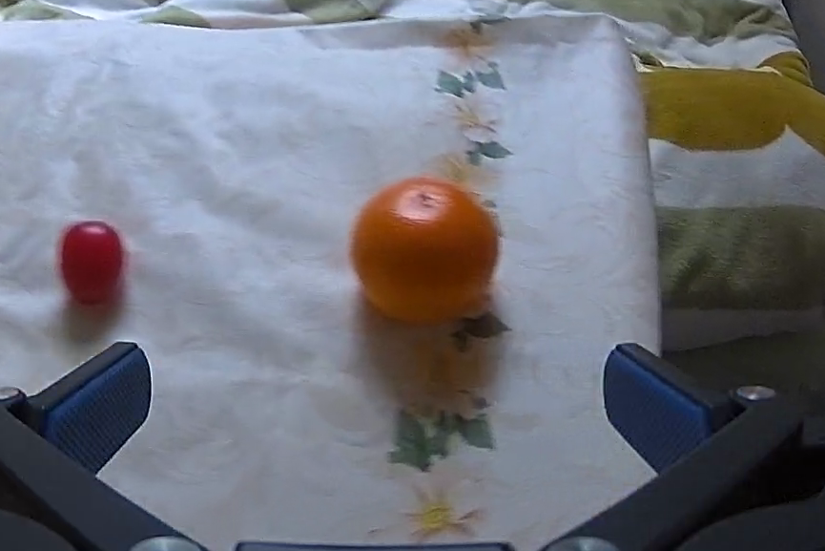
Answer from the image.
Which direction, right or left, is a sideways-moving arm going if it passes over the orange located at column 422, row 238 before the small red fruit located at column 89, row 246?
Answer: left
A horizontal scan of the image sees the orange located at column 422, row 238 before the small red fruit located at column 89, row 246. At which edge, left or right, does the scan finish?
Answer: left
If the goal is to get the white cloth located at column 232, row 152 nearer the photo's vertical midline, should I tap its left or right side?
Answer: left
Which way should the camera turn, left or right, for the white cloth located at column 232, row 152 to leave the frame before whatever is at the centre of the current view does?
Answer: right
